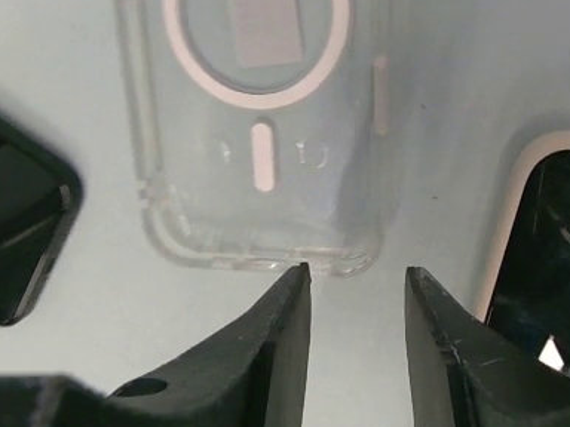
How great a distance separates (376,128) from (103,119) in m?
0.088

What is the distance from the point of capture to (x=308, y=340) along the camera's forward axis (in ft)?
0.485

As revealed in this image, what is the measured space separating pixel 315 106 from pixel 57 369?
0.145 metres

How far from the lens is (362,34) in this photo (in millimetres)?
159

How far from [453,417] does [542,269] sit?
0.303 ft

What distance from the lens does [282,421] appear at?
102mm

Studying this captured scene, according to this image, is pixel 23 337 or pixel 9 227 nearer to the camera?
pixel 9 227

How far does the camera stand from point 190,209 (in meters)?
0.193

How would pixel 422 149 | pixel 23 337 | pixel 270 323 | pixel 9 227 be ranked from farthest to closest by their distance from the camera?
1. pixel 23 337
2. pixel 9 227
3. pixel 422 149
4. pixel 270 323

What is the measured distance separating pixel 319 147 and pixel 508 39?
2.39 inches

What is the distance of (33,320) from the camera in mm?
227

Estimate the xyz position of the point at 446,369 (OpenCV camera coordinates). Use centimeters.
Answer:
(2.3, 2.3, 8.2)

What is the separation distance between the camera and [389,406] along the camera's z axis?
19.1cm

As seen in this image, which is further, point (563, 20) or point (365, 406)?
point (365, 406)

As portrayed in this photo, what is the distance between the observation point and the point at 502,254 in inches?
6.06

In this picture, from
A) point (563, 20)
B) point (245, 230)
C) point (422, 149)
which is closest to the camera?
point (563, 20)

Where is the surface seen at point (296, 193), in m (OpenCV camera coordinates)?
(0.004, -0.006, 0.179)

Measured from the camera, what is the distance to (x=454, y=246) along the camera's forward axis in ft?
0.550

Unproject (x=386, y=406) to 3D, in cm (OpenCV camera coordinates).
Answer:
(3.4, 6.5, 19.1)

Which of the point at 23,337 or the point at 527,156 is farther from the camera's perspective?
the point at 23,337

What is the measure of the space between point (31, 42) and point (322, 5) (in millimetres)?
95

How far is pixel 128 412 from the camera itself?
0.043 meters

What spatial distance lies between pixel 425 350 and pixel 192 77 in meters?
0.112
